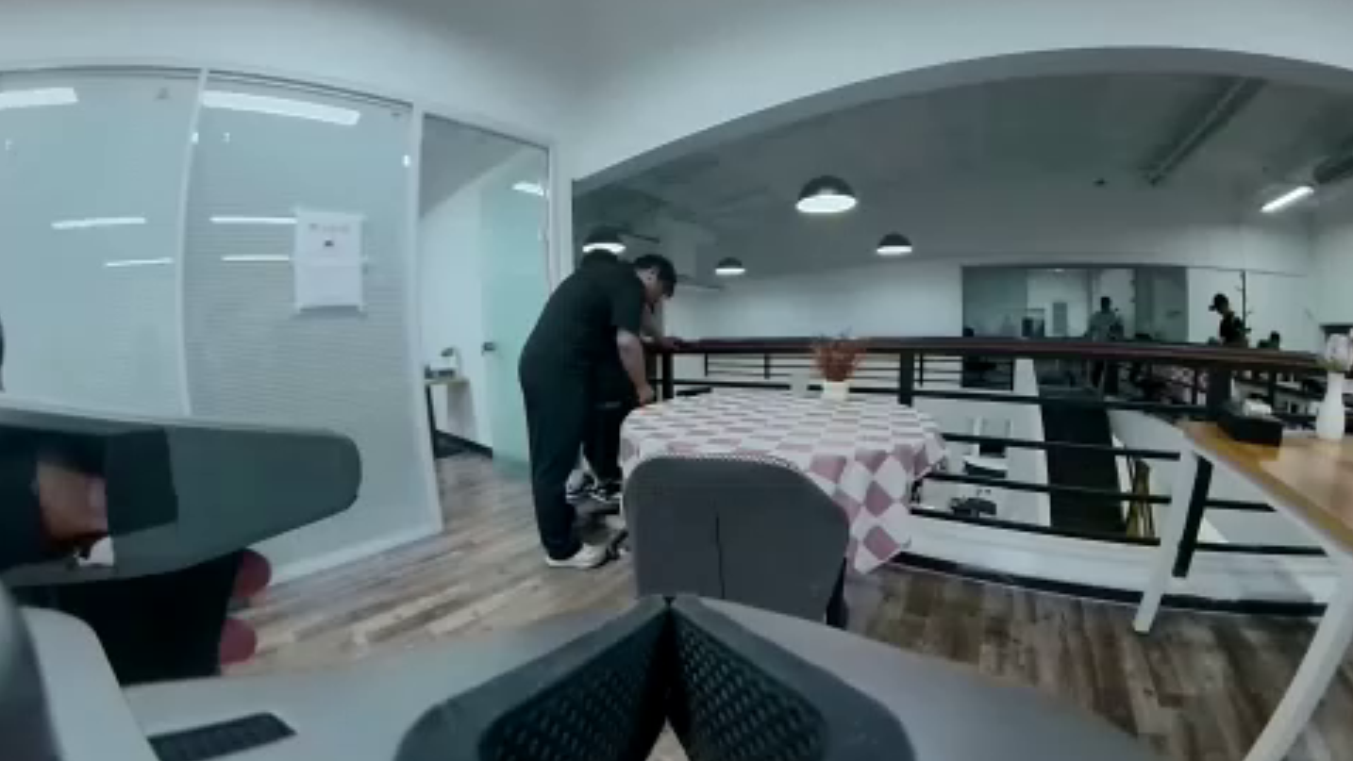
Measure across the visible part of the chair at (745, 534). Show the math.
Real span ≈ 41.1 cm
Edge pixels: (623, 515), (846, 550)
Span in the image = √((846 − 623)² + (550 − 515)²) = 226 px
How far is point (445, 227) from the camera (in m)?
3.724
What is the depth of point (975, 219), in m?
4.832
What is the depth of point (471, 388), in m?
3.714
